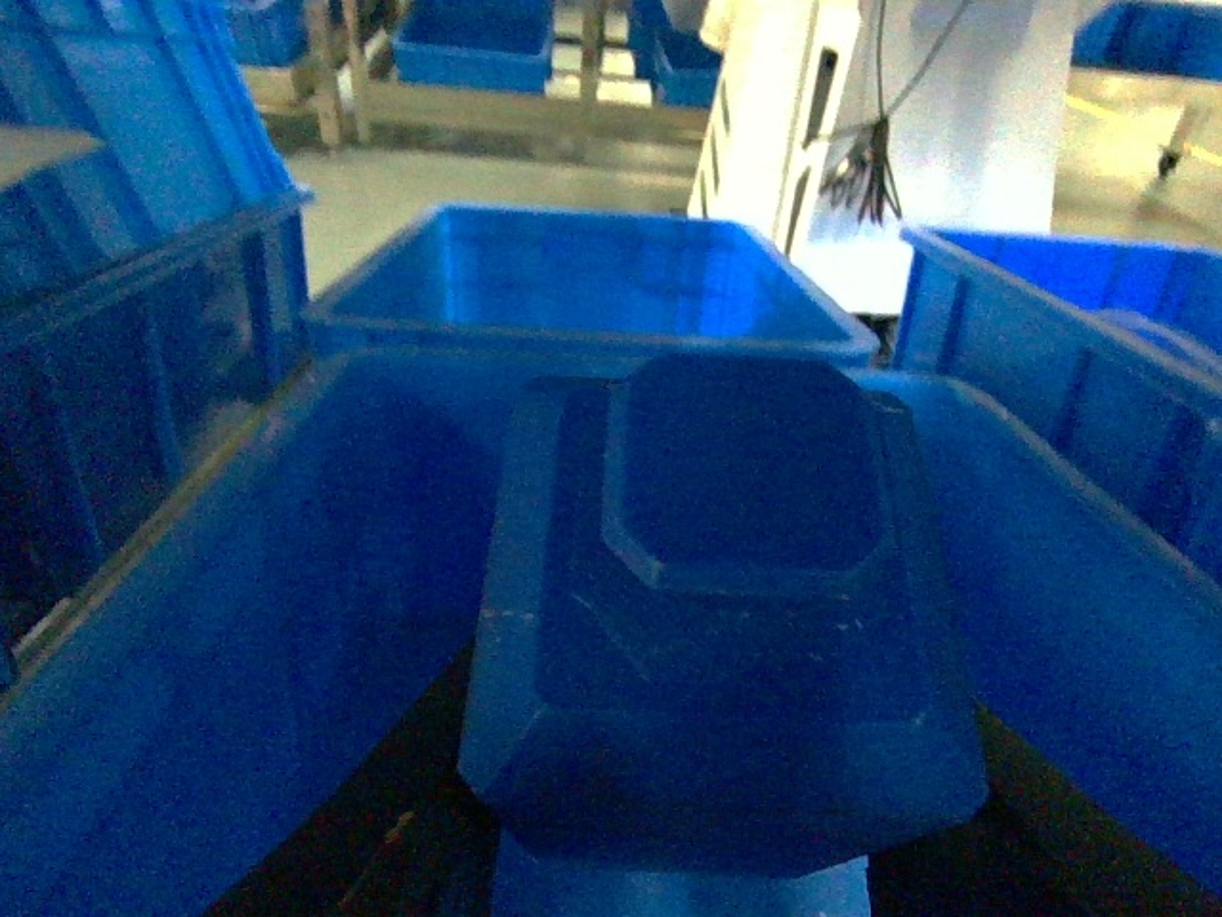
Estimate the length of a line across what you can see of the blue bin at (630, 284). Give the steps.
Real span ≈ 32.2 cm
Edge pixels: (347, 278), (816, 289)
Apparent span = √((816 − 347)² + (289 − 278)²) = 469 px
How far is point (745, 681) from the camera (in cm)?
6.1
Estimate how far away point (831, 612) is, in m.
0.06
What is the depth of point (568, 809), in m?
0.07
